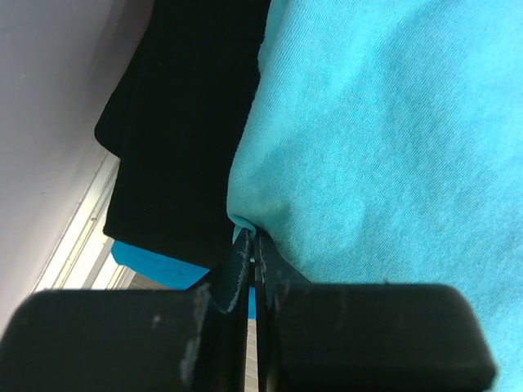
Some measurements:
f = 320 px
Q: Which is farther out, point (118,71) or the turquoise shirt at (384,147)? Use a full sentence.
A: Seen from the camera, of point (118,71) and the turquoise shirt at (384,147) the further one is point (118,71).
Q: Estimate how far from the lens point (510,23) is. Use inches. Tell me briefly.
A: Point (510,23) lies at roughly 3.8 inches from the camera.
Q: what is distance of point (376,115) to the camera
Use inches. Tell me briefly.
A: Point (376,115) has a depth from the camera of 4.3 inches.
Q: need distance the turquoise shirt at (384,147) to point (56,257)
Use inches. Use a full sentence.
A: From the turquoise shirt at (384,147) to point (56,257) it is 10.6 inches.
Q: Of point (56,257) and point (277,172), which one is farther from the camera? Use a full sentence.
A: Ranking point (277,172) and point (56,257) by depth, the farther comes out as point (56,257).
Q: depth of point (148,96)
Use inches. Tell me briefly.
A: Along the camera's viewing axis, point (148,96) is 5.4 inches out.
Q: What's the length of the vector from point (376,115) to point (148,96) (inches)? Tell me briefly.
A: The Euclidean distance from point (376,115) to point (148,96) measures 3.7 inches.
